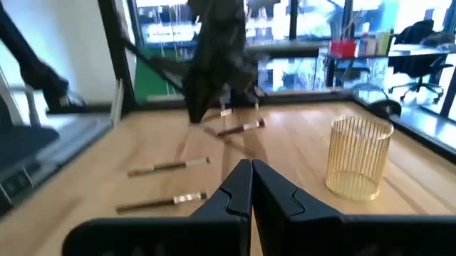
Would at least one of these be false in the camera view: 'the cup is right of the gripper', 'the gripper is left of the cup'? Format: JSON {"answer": "no"}
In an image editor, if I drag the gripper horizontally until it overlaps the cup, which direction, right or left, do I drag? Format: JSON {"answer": "right"}
